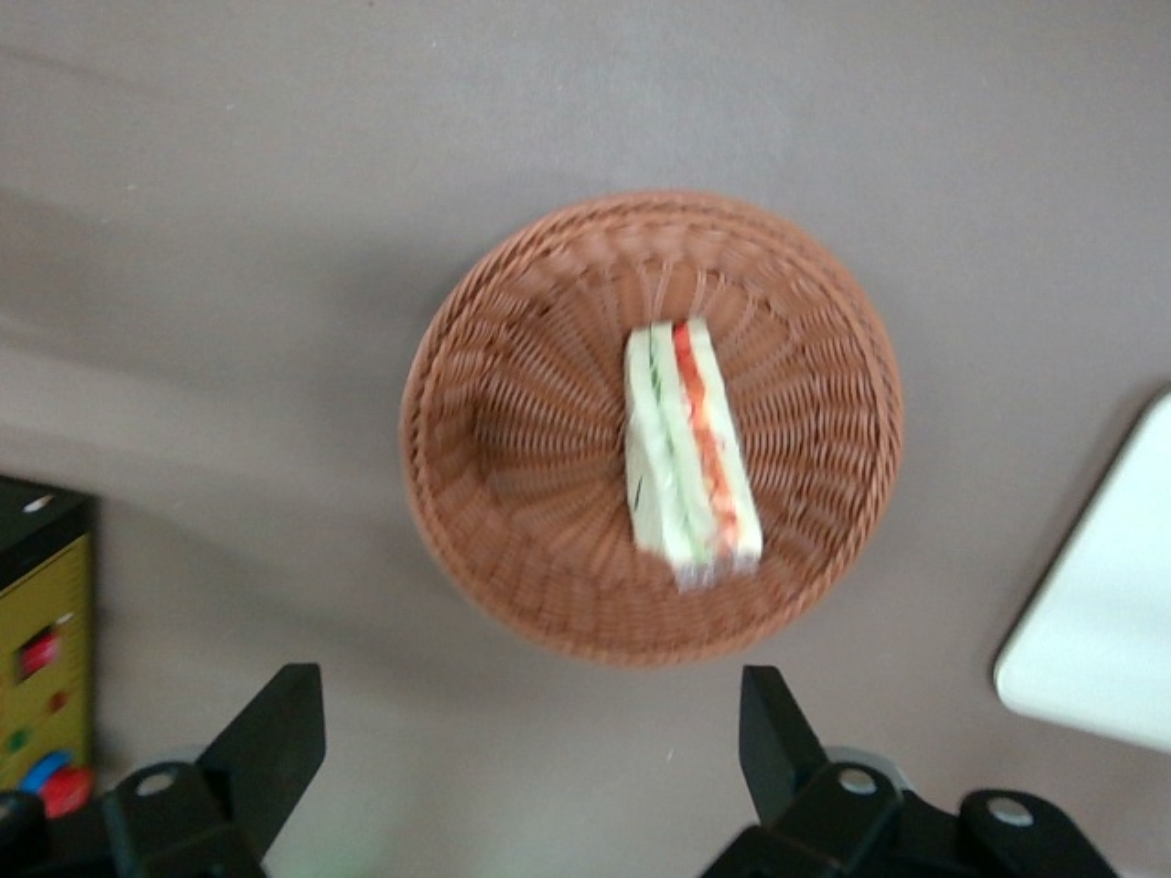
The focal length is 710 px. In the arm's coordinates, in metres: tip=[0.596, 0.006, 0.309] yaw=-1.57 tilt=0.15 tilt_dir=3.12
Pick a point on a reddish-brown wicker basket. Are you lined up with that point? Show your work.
Reddish-brown wicker basket: at (515, 406)
Going straight down, the gripper lands at: (568, 384)
Error right in the picture ≈ -0.035 m
Error up in the picture ≈ -0.015 m
Picture right, in the arm's axes = (cos(yaw), sin(yaw)) = (cos(-1.57), sin(-1.57)) = (0.001, -1.000)
Picture up, in the arm's axes = (-sin(yaw), cos(yaw)) = (1.000, 0.001)
Move = error right × picture right + error up × picture up = -0.035 × (0.001, -1.000) + (-0.015) × (1.000, 0.001) = (-0.015, 0.035) m
New position = tip + move = (0.596, 0.006) + (-0.015, 0.035) = (0.581, 0.041) m
Distance to move = √((-0.015)² + 0.035²) = 0.038 m
Lined up (within 0.02 m)? 0.038 ≥ 0.02, so no
